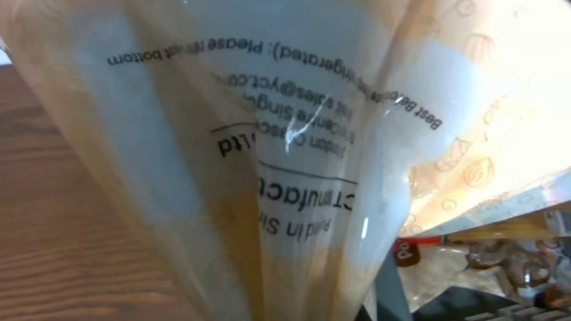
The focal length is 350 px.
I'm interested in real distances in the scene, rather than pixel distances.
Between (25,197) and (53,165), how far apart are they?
4.8cm

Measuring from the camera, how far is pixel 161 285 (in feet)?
1.273

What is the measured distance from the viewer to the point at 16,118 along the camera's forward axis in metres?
0.451

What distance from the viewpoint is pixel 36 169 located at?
1.402 feet

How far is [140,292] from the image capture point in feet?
1.260

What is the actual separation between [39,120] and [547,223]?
0.611 metres

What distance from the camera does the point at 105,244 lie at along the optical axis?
40.1cm

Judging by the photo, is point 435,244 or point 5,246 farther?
point 5,246

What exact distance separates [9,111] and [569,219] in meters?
0.679

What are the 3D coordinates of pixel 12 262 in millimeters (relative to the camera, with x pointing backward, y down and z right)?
(-386, 115, -306)

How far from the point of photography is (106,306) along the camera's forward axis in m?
0.080

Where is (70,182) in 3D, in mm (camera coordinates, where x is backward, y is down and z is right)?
(-424, 27, -265)

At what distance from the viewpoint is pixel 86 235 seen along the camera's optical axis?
15.84 inches

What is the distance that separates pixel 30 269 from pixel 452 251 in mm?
455

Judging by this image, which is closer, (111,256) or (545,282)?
(545,282)

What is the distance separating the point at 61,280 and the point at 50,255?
3.3 cm

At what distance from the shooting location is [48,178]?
1.392ft

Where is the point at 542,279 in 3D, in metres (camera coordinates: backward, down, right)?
(-0.349, 0.116, 0.251)

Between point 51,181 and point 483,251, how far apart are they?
1.634 ft

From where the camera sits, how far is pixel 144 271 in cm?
39.2
